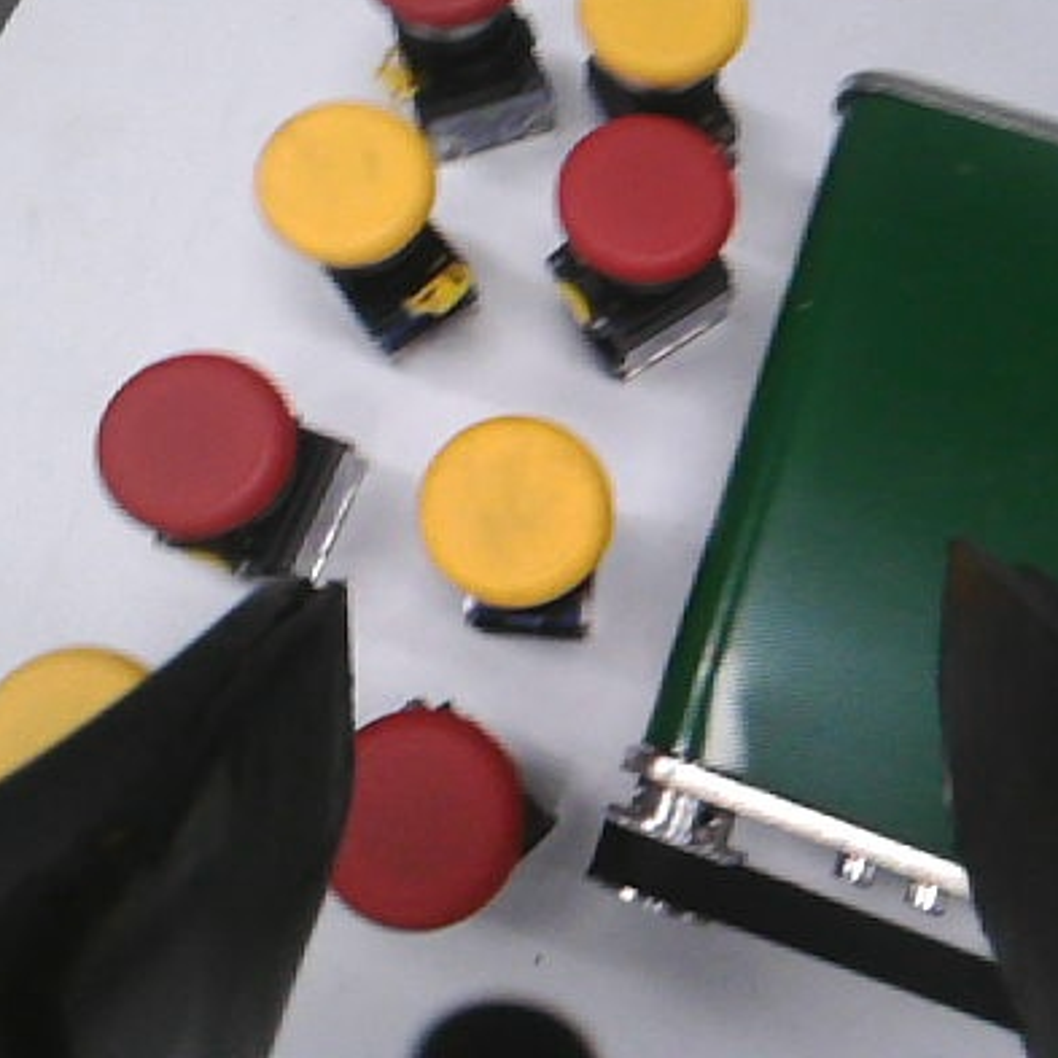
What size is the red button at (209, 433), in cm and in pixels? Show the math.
Physical size ~ 3.6 cm
Edges: (131, 512), (266, 377)
Size in pixels = sqrt((266 - 131)**2 + (512 - 377)**2) = 191 px
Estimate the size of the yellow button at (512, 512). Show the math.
Physical size ~ 3.7 cm
Edges: (421, 512), (612, 512)
Size in pixels = 612 - 421 = 191 px
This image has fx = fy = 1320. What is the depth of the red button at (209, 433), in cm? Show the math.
Distance = focal length * physical size / size in pixels = 1320 * 3.6 / 191 = 24.9 cm
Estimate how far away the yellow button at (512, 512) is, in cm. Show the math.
Distance = focal length * physical size / size in pixels = 1320 * 3.7 / 191 = 25.6 cm
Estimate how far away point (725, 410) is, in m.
0.34
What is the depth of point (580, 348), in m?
0.34
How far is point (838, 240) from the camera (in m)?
0.28
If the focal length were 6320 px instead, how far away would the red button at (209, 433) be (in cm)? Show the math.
Distance = focal length * physical size / size in pixels = 6320 * 3.6 / 191 = 119.1 cm
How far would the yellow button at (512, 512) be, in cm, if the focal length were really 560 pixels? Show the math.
Distance = focal length * physical size / size in pixels = 560 * 3.7 / 191 = 10.8 cm
